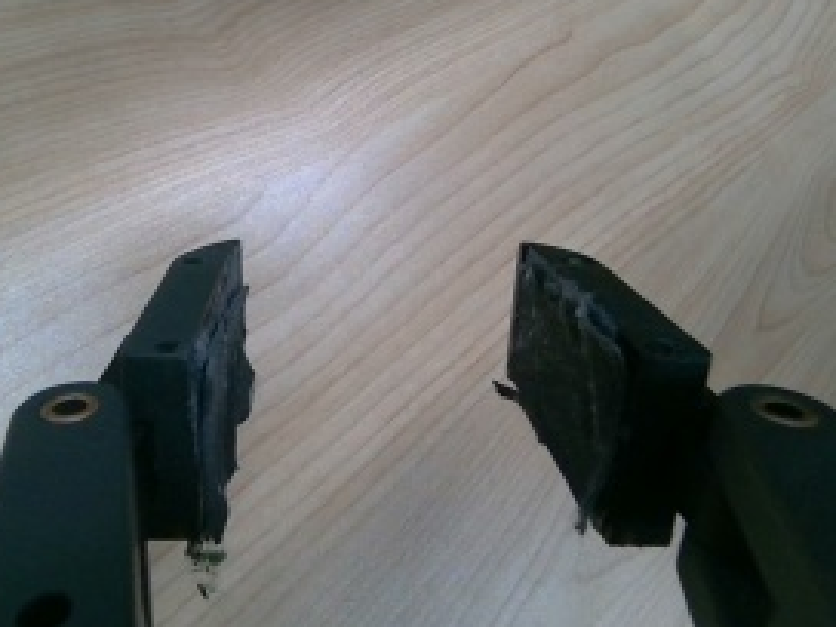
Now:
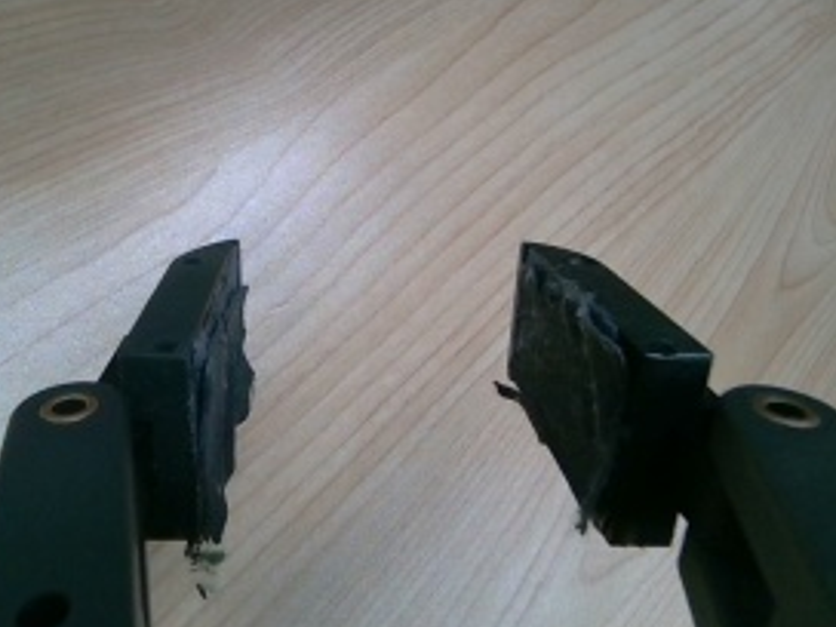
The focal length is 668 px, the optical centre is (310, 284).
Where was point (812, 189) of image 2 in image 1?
[790, 241]
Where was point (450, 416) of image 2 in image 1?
[461, 424]
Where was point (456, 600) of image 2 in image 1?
[463, 589]
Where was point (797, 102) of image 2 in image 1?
[778, 162]
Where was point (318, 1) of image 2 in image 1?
[354, 50]
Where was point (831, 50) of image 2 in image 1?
[809, 117]
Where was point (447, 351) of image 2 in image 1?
[460, 366]
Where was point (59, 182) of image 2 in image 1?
[128, 197]
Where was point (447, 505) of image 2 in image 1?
[457, 503]
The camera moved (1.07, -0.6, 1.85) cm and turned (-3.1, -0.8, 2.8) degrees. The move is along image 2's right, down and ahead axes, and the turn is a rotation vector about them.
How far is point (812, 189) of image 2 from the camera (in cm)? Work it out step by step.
Match in image 1: (790, 241)
Lens distortion: small
Corrected for the turn = (790, 241) rotated by (3.1, 0.8, -2.8) degrees = (804, 180)
Shift in y = 180 - 189 = -9 px, too small to triangulate
Depth ≈ 24.0 cm
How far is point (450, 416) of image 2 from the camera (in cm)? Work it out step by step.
Match in image 1: (461, 424)
Lens distortion: small
Corrected for the turn = (461, 424) rotated by (3.1, 0.8, -2.8) degrees = (475, 379)
Shift in y = 379 - 416 = -37 px
Pixels from centre = 379 - 284 = 95 px
Depth = (focal length · move down - pixels from centre · move ahead) / shift = (668 · (-0.6) - 95 · 1.85) / (-37) = (-400.8 - 175.75) / (-37) = -576.55 / (-37) = 15.6 cm
